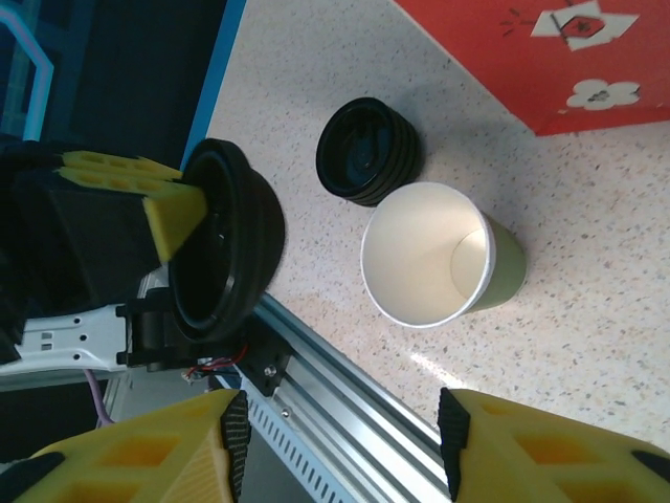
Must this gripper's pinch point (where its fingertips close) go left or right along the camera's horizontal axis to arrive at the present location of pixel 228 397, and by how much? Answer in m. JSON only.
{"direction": "left", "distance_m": 0.023}

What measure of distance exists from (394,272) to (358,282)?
13.0cm

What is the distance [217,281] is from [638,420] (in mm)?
269

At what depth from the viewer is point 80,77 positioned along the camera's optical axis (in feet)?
1.900

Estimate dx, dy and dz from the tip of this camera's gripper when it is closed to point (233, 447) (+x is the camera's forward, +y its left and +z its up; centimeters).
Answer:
(-0.9, 2.3, -0.5)

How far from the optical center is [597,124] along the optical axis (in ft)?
0.898

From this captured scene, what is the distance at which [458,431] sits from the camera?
3.18 inches

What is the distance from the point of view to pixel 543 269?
299 mm

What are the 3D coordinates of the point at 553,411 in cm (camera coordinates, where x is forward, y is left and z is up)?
(28.5, -15.2, -10.9)

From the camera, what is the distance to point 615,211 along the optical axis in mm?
272

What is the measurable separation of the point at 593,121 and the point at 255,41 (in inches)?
18.73

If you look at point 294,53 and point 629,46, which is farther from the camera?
point 294,53

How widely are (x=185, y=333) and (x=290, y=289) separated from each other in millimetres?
298

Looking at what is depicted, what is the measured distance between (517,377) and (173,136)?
643mm

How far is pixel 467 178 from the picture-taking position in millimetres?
346

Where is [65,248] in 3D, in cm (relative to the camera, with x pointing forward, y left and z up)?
(17.0, 11.3, 0.3)

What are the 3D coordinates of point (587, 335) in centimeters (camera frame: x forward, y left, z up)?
(27.6, -17.1, -5.4)

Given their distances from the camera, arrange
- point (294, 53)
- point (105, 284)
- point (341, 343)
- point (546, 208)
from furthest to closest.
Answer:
1. point (294, 53)
2. point (341, 343)
3. point (546, 208)
4. point (105, 284)

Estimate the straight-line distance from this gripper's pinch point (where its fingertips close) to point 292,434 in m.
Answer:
0.400

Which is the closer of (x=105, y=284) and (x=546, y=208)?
(x=105, y=284)

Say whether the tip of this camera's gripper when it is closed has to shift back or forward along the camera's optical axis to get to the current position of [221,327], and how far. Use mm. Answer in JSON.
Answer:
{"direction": "forward", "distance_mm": 71}

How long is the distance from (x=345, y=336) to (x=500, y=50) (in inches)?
11.53

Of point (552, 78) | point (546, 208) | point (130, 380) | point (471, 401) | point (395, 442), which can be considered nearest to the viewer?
point (471, 401)

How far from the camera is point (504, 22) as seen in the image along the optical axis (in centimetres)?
18.1

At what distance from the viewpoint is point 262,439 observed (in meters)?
0.489

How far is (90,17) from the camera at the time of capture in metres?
0.561

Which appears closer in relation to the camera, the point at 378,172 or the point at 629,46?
the point at 629,46
